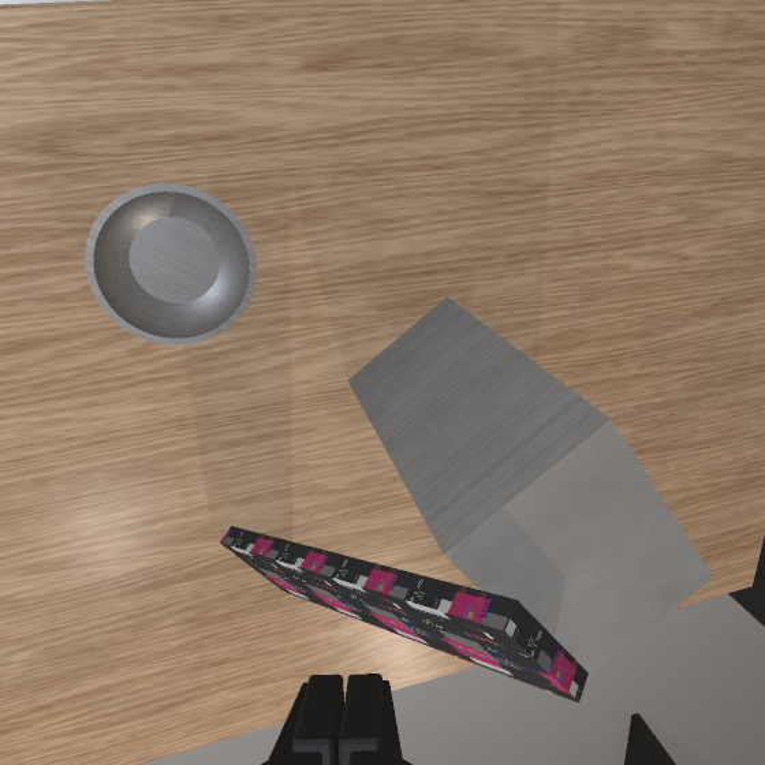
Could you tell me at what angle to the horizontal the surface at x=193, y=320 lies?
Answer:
45°.
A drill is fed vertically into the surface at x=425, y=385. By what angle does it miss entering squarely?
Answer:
90°.
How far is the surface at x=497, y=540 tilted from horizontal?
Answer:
0°.
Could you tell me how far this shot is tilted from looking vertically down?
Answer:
28°.
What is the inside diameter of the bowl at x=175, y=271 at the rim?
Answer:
80 millimeters.
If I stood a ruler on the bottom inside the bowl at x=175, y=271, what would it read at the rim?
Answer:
18 millimeters.
